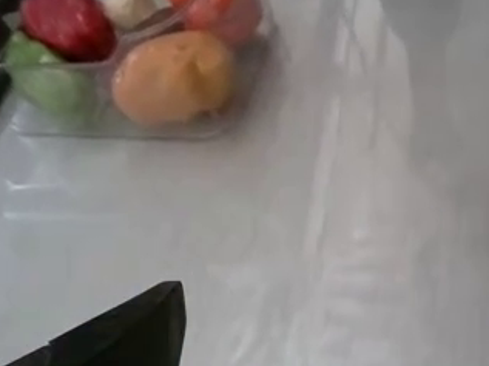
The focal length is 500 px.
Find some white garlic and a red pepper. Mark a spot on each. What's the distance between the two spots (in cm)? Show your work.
White garlic: at (128, 3), depth ≈ 42.2 cm
Red pepper: at (64, 16), depth ≈ 40.6 cm
Offset in the image plane ≈ 5.1 cm
Depth offset = 42.2 − 40.6 = 1.6 cm
Total distance = √(offset in the image plane² + depth offset²) = √(5.1² + 1.6²) = 5.3 cm
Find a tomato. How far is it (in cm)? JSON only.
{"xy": [224, 13], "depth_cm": 36.0}
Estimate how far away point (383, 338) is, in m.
0.266
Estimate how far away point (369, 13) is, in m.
0.410
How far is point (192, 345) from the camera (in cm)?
29.2
